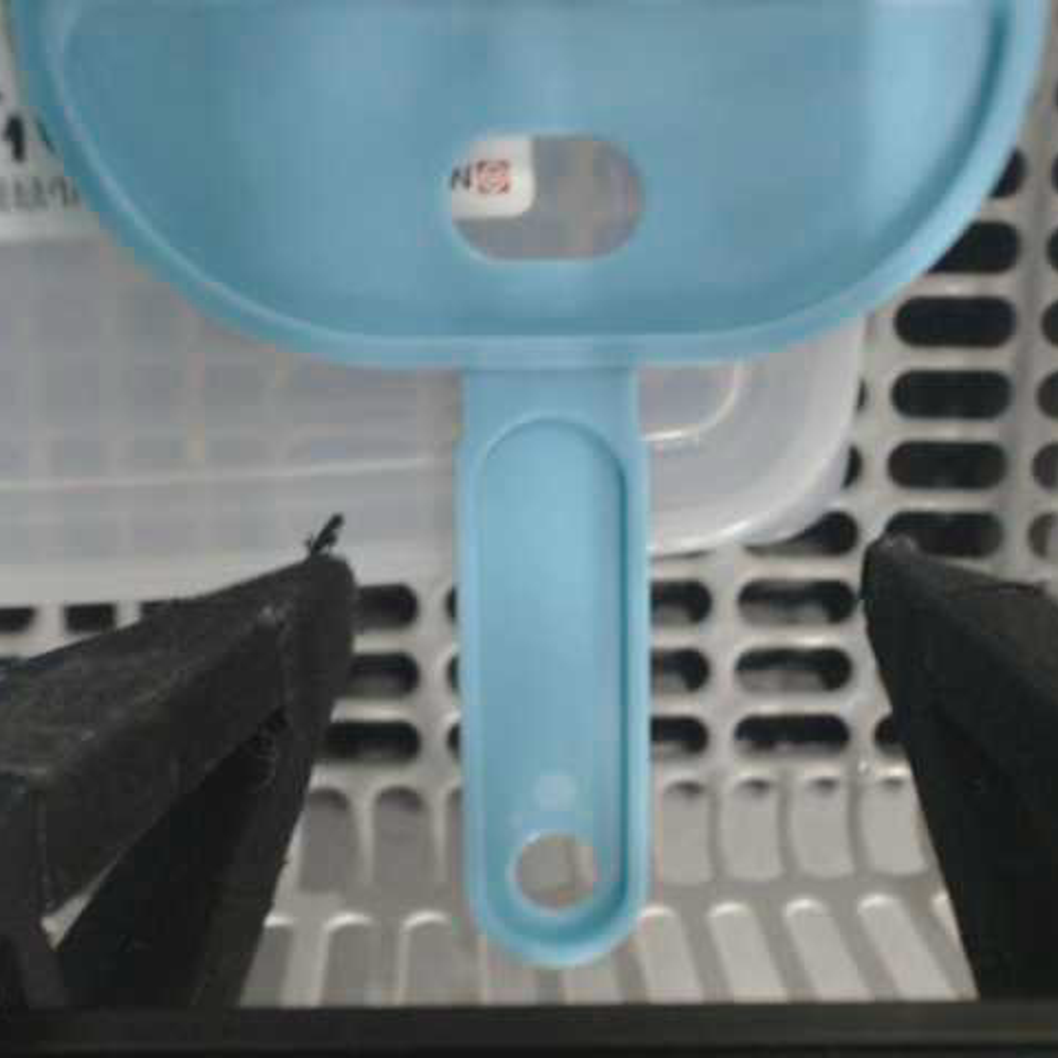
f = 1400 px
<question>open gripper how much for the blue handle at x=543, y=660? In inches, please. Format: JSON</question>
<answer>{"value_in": 1.0}</answer>
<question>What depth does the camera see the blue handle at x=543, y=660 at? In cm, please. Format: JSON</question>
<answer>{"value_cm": 19.1}</answer>
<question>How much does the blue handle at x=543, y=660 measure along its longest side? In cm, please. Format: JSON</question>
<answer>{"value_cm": 8.1}</answer>
